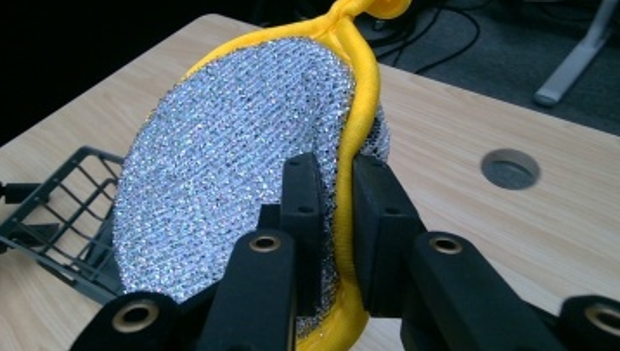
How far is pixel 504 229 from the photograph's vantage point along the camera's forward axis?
0.310 m

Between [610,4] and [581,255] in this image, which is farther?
[610,4]

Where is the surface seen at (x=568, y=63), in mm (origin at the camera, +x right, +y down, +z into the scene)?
(891, -388, 1301)

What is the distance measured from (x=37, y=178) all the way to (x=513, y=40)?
1.629 m

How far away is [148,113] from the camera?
0.493 m

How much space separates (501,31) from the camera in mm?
1533

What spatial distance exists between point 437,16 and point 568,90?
65.8cm

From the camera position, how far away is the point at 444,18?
1.655m

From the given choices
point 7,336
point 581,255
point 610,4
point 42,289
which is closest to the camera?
point 581,255

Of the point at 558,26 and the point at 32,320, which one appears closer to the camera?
the point at 32,320

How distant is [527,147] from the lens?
0.359 m

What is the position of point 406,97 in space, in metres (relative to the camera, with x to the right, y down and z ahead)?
(0.109, -0.089, 0.430)

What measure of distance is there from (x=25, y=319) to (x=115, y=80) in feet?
1.180

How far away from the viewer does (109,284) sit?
12.40 inches

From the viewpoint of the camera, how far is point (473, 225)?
317 millimetres

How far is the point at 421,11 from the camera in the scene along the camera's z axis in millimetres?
1682

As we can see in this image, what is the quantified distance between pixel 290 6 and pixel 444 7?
0.711 metres

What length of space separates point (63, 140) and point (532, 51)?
1561 millimetres

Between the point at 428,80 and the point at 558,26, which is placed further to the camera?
the point at 558,26

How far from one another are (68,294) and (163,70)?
0.346 m

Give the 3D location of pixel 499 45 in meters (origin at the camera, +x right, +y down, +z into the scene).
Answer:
(0.741, -0.509, 1.475)

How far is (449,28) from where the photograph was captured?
1.606m

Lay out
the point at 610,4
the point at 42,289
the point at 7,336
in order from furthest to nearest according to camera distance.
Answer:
the point at 610,4
the point at 42,289
the point at 7,336
